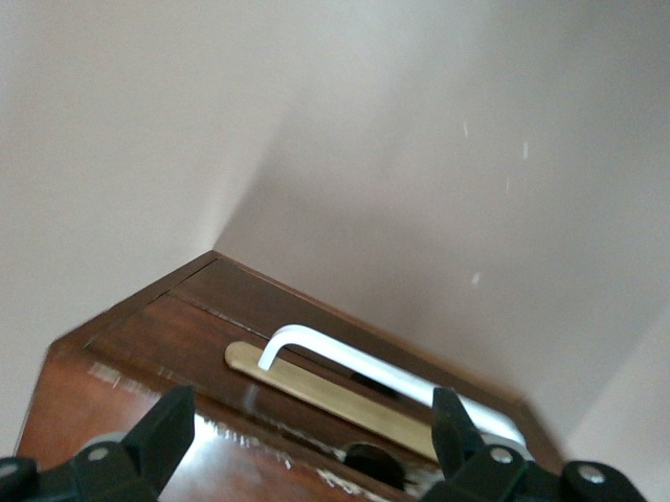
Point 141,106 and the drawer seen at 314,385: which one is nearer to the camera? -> the drawer seen at 314,385
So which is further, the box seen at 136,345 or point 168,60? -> point 168,60
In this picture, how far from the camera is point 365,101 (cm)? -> 35.2 centimetres
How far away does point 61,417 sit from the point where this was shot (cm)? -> 19.3 centimetres
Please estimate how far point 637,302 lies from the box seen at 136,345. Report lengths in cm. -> 41.8 centimetres
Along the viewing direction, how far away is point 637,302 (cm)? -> 37.6 centimetres
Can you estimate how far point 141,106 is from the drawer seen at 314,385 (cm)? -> 29.5 centimetres
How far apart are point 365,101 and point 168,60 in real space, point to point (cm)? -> 17.8 centimetres
